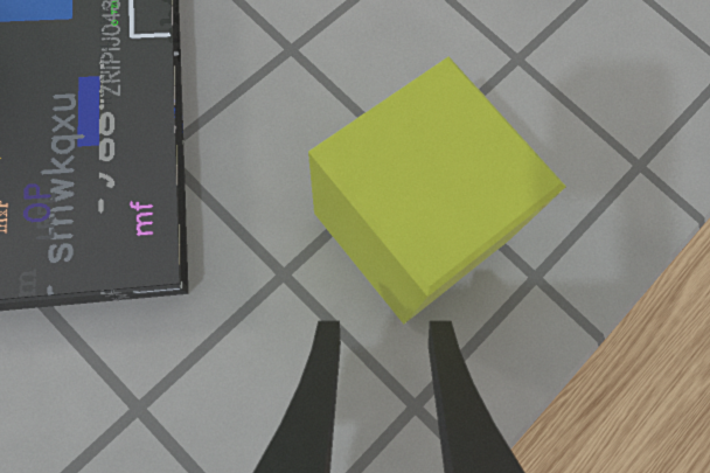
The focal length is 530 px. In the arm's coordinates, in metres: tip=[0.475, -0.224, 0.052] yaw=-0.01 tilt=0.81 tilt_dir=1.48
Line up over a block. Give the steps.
Block: pixel (426, 187)
Where the gripper would land, going straight down: (371, 350)
Gap right in the picture ≈ 0.010 m
Gap up in the picture ≈ 0.034 m
Picture right, in the arm's axes = (cos(yaw), sin(yaw)) = (cos(-0.01), sin(-0.01)) = (1.000, -0.010)
Picture up, in the arm's axes = (-sin(yaw), cos(yaw)) = (0.010, 1.000)
Move = gap right * picture right + gap up * picture up = 0.010 * (1.000, -0.010) + 0.034 * (0.010, 1.000) = (0.010, 0.034) m
Goal = tip + move = (0.475, -0.224) + (0.010, 0.034) = (0.485, -0.190) m
Distance to move = sqrt(0.010^2 + 0.034^2) = 0.035 m
Lined up to begin with (within 0.02 m)? 0.035 >= 0.02, so no
